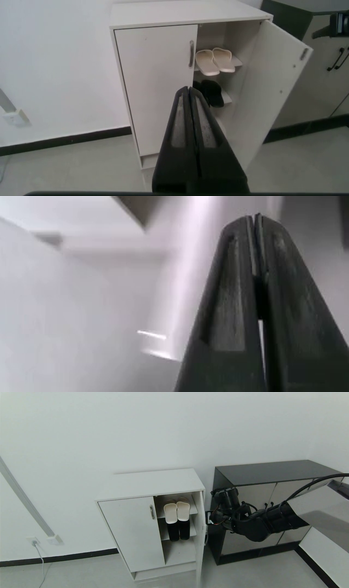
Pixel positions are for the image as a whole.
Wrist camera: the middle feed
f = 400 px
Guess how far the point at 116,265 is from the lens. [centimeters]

I'd estimate 107.4 centimetres.

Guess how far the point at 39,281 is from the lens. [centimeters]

I'd estimate 111.3 centimetres.

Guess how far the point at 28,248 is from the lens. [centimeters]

I'd estimate 112.7 centimetres.

